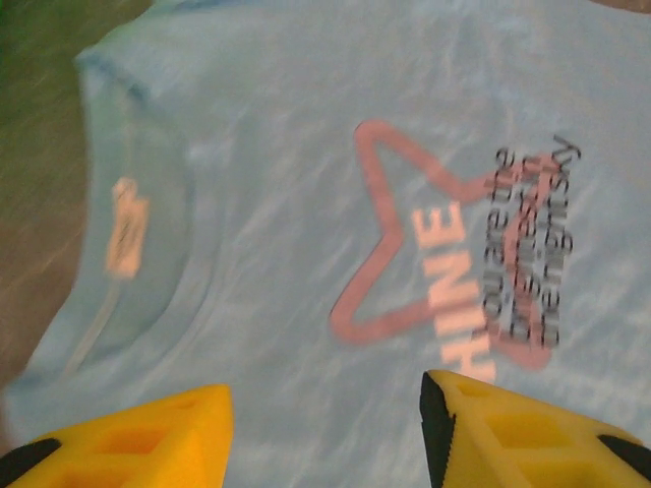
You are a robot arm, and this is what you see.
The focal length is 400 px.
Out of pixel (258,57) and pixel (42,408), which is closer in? pixel (42,408)
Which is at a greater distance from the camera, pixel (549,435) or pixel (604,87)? pixel (604,87)
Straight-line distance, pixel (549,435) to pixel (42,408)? 23.4 centimetres
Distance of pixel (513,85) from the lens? 26.6 centimetres
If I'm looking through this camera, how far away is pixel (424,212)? 24.7 centimetres
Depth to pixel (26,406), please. 20.3 centimetres
